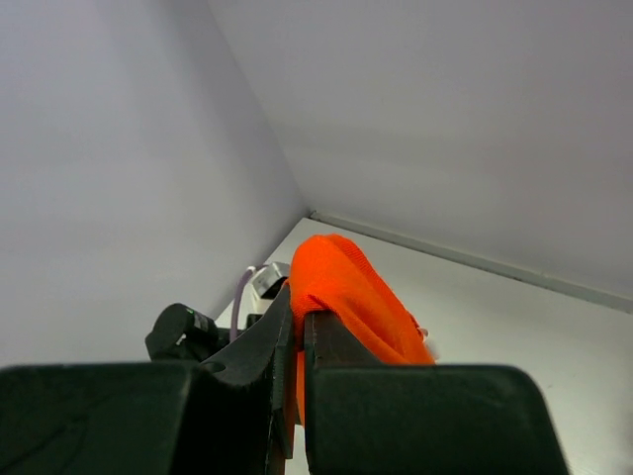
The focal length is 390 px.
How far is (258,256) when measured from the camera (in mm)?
1038

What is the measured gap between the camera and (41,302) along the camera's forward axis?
67.9 cm

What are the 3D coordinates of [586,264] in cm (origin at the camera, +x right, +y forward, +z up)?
(48.1, 69.6, -4.4)

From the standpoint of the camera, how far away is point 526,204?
681mm

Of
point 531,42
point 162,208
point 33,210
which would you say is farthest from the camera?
point 162,208

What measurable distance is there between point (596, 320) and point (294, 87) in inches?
28.25

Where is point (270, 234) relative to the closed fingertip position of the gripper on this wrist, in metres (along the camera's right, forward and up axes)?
(-0.123, 0.897, 0.036)

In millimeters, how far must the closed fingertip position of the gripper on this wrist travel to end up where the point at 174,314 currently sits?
348

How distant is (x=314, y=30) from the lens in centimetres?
67.5

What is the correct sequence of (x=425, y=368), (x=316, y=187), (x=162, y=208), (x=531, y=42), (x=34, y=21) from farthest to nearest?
1. (x=316, y=187)
2. (x=162, y=208)
3. (x=34, y=21)
4. (x=531, y=42)
5. (x=425, y=368)

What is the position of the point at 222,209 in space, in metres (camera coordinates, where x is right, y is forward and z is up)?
(-0.224, 0.910, 0.072)

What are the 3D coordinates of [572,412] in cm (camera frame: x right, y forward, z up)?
(38.9, 59.3, -26.4)

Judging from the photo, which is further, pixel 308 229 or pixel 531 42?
pixel 308 229

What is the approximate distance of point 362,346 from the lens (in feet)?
0.286

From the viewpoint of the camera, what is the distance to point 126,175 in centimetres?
72.7

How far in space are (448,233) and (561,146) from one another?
32.3 cm

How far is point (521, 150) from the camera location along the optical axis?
0.613 m

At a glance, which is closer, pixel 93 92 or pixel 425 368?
pixel 425 368

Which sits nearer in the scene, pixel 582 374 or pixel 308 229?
pixel 582 374

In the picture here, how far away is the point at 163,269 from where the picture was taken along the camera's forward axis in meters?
0.839

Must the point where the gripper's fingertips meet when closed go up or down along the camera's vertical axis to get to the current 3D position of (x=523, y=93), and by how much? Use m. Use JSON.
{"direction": "up", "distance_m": 0.226}

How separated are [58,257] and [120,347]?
241mm

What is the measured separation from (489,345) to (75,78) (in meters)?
0.839

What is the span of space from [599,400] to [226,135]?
0.840m

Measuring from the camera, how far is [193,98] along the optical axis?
782mm

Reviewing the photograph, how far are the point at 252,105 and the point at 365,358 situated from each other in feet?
2.928

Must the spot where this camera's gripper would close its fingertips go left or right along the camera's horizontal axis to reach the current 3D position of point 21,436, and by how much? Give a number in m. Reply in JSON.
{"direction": "left", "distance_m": 0.018}
